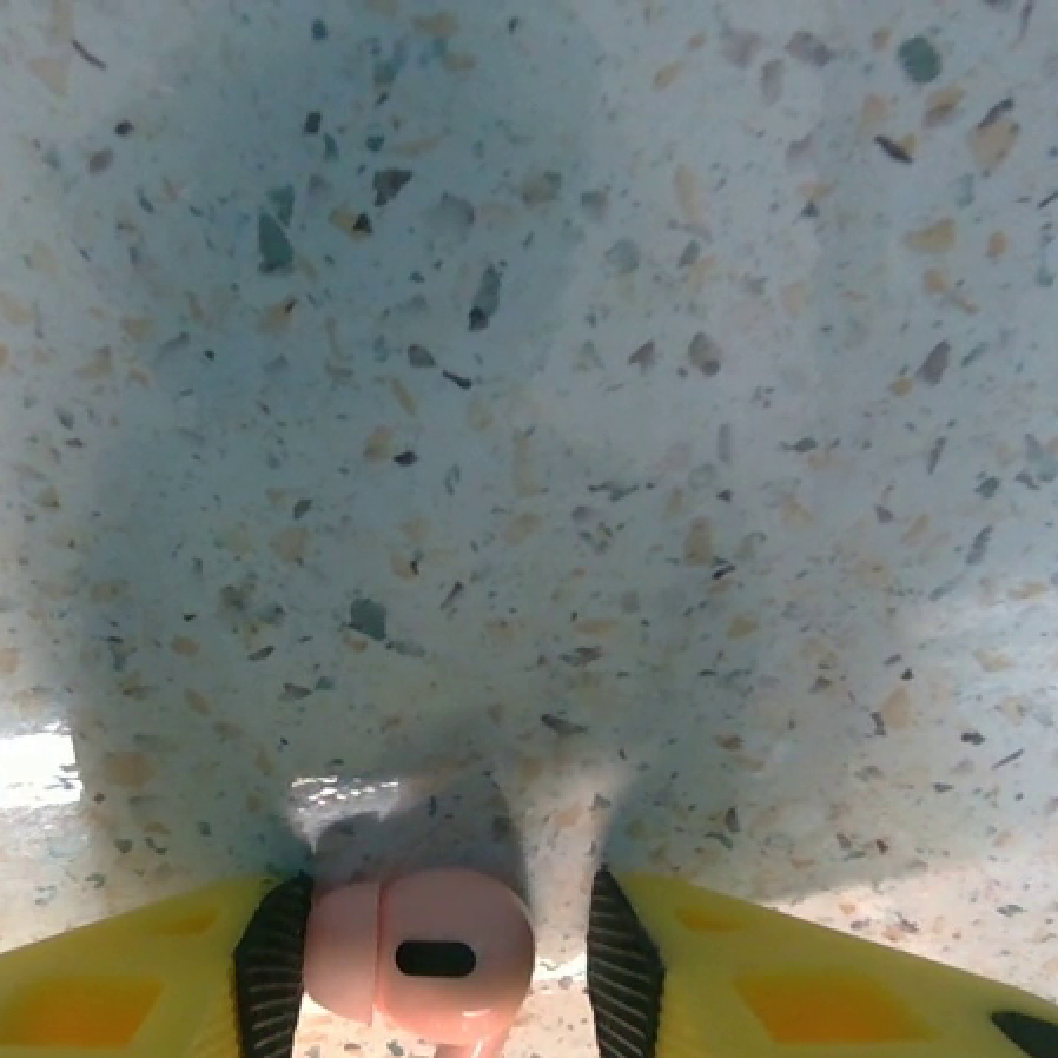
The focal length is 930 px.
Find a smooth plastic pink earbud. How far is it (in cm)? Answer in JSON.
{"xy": [427, 953], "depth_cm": 8.5}
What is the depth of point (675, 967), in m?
0.07
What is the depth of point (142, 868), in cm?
8.9
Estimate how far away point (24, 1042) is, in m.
0.07
